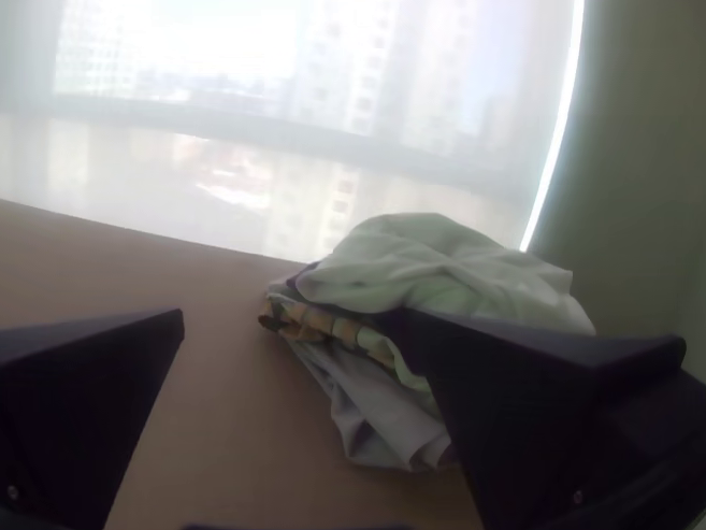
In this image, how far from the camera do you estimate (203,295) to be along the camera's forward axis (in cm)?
42.3

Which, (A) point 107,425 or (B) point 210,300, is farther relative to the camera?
(B) point 210,300

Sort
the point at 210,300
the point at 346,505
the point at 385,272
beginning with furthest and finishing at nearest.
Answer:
1. the point at 210,300
2. the point at 385,272
3. the point at 346,505

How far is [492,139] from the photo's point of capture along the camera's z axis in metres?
0.715

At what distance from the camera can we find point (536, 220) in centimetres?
80.2

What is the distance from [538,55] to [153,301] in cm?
85.4

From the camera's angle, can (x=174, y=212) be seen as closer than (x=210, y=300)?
No

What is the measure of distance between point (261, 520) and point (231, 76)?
703mm

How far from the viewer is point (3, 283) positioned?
0.961 feet

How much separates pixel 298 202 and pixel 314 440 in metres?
0.537

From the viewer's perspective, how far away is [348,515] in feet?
0.739

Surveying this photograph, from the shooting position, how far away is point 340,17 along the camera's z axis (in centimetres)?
58.8

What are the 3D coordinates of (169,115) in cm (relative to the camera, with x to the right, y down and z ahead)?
(-36.6, -29.9, 63.4)

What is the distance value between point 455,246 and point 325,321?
0.151m

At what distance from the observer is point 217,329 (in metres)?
0.376

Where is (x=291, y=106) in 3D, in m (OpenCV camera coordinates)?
(-0.113, -0.303, 0.657)

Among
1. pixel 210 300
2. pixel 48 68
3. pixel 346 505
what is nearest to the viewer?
pixel 346 505

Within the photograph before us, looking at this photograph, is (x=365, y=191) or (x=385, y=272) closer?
(x=385, y=272)

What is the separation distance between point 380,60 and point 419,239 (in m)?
0.445

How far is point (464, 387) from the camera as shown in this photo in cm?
8.1

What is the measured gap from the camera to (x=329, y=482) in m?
0.250

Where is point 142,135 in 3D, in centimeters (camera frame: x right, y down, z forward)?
(-43.4, -26.4, 64.4)

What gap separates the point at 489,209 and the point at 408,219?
0.467 meters
